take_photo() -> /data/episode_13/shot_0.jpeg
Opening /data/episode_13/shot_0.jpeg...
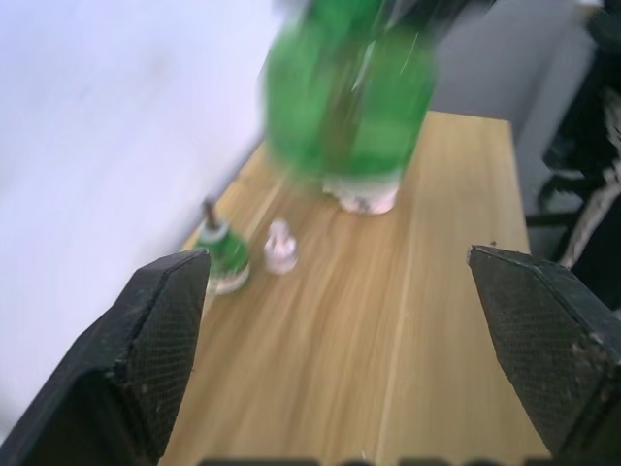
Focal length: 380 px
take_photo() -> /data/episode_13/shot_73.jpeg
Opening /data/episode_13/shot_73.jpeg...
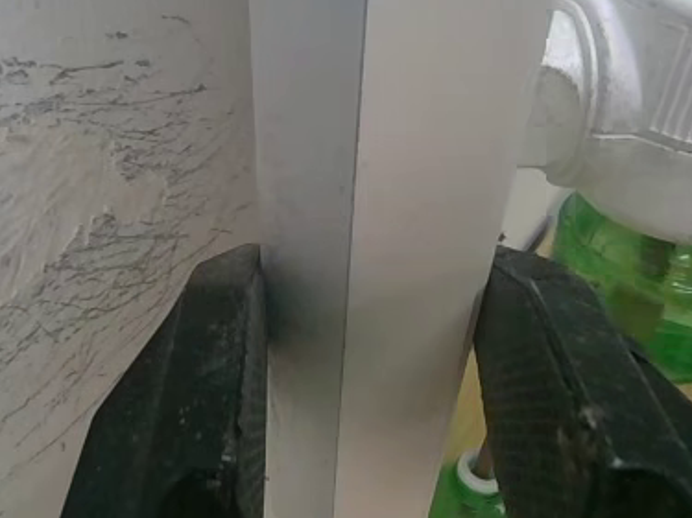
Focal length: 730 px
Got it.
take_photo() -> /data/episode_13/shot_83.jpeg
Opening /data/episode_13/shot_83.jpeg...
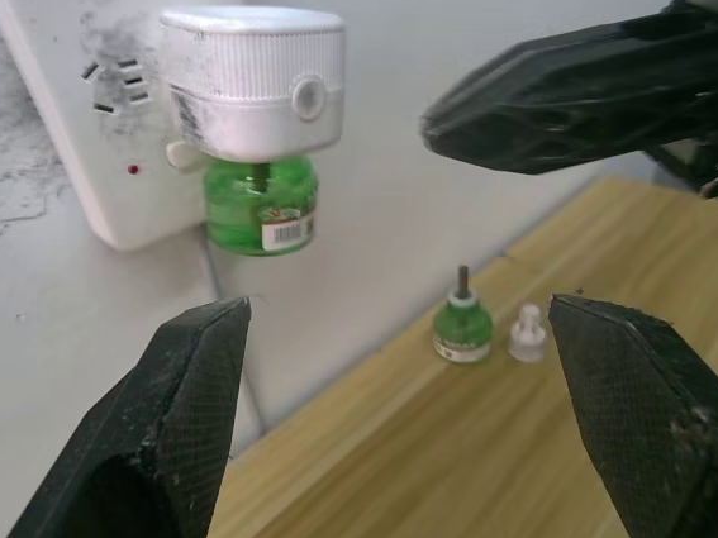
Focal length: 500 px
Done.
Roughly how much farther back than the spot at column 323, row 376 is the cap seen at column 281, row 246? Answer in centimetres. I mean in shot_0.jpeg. 6.1
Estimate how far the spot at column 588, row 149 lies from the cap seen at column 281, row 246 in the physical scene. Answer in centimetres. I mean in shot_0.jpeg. 81.7
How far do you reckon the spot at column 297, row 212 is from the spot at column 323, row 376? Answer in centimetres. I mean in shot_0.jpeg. 16.2
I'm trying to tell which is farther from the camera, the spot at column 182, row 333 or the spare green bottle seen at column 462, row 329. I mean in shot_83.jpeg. spare green bottle seen at column 462, row 329
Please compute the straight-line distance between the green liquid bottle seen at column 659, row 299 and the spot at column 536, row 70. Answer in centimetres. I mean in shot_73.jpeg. 8.5
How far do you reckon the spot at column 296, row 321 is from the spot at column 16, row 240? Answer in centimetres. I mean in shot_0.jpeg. 17.1
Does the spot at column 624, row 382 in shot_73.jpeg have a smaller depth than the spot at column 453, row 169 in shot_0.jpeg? yep
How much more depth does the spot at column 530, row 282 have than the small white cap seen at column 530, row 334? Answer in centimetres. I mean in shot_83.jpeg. 7.1
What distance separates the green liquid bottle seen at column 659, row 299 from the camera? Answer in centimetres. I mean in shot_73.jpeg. 14.1
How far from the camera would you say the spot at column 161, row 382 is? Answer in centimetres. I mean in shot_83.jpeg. 6.7
